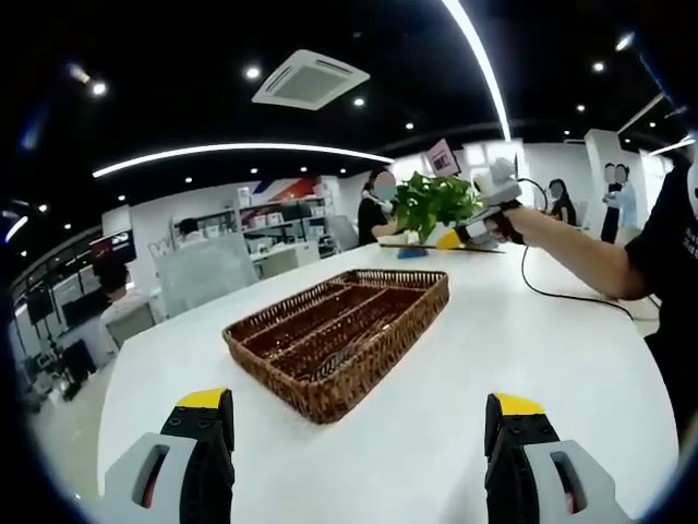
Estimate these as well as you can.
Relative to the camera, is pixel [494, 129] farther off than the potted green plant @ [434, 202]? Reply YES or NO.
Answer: YES
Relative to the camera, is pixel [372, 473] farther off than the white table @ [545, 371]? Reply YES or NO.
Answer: NO
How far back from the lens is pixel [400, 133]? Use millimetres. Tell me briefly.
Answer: Along the camera's viewing axis, pixel [400, 133] is 3894 mm out.
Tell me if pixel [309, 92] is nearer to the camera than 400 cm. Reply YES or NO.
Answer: YES
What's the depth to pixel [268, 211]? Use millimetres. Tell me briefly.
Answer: Looking through the camera, pixel [268, 211] is about 4117 mm away.
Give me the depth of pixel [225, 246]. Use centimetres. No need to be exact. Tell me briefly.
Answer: Measured from the camera, pixel [225, 246] is 91 cm away.
